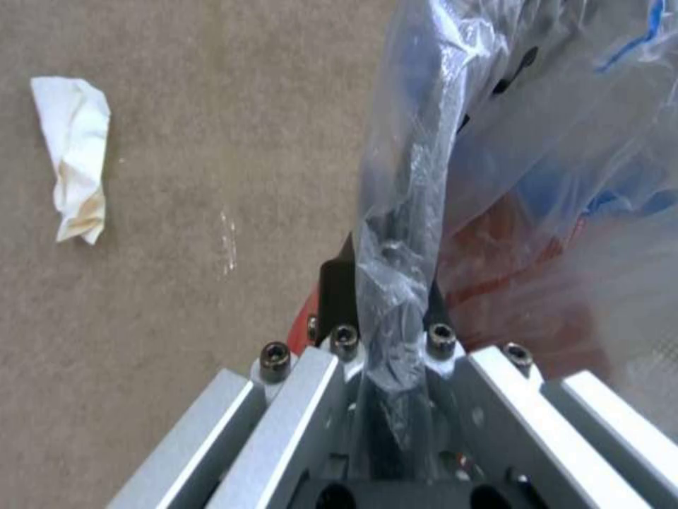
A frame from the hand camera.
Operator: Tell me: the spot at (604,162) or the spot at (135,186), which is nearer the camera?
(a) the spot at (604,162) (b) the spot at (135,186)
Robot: a
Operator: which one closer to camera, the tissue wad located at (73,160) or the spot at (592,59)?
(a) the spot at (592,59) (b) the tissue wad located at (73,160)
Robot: a
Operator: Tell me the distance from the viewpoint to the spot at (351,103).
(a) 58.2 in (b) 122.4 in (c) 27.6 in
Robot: c
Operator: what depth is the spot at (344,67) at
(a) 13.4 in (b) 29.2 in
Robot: b
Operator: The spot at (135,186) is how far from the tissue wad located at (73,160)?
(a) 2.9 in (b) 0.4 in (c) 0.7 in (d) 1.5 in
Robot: a
